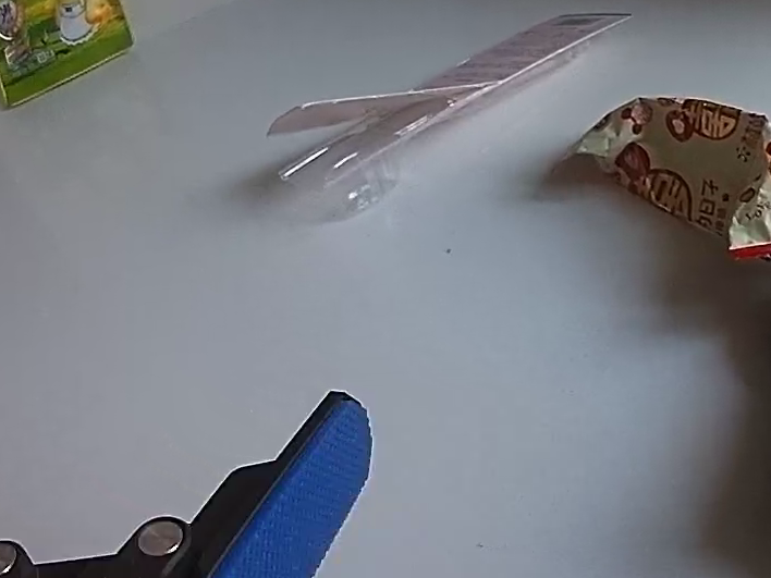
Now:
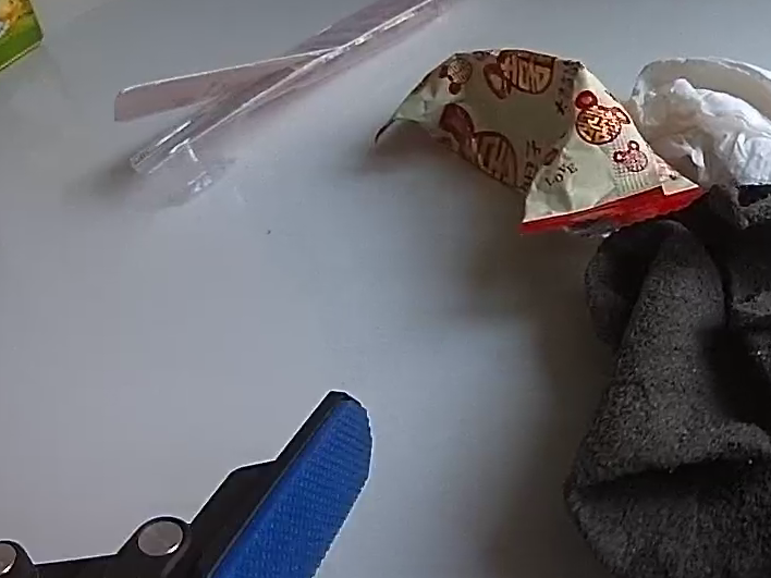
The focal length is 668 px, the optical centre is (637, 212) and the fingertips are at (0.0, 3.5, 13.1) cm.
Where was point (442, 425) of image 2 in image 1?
[651, 422]
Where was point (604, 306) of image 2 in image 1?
out of view
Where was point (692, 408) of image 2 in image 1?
out of view
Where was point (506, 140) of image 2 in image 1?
[681, 178]
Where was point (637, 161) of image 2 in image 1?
out of view
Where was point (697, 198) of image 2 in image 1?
out of view
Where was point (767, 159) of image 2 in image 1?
out of view
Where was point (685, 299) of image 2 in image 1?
out of view
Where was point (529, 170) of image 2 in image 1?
[711, 205]
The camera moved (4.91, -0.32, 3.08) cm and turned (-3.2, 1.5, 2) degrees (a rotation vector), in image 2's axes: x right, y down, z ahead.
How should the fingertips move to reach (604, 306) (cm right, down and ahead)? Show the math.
Match in image 1: out of view, so can't triangulate
Estimated depth: about 15.5 cm
Right of the camera = (x - centre x) * depth / focal length = (604 - 637) * 15.5 / 668 = -0.8 cm
Down from the camera = (y - centre y) * depth / focal length = (306 - 212) * 15.5 / 668 = 2.2 cm
From the fingertips = (right, down, depth) - fingertips = (-0.8, 2.2, 15.5) - (0.0, 3.5, 13.1) = (-0.8, -1.3, 2.4) cm
Between the fingers? no
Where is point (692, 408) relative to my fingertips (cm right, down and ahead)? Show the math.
Match in image 1: out of view, so can't triangulate
Estimated depth: about 11.6 cm
Right of the camera = (x - centre x) * depth / focal length = (692 - 637) * 11.6 / 668 = 1.0 cm
Down from the camera = (y - centre y) * depth / focal length = (408 - 212) * 11.6 / 668 = 3.4 cm
From the fingertips = (right, down, depth) - fingertips = (1.0, 3.4, 11.6) - (0.0, 3.5, 13.1) = (1.0, -0.1, -1.5) cm
Between the fingers? yes
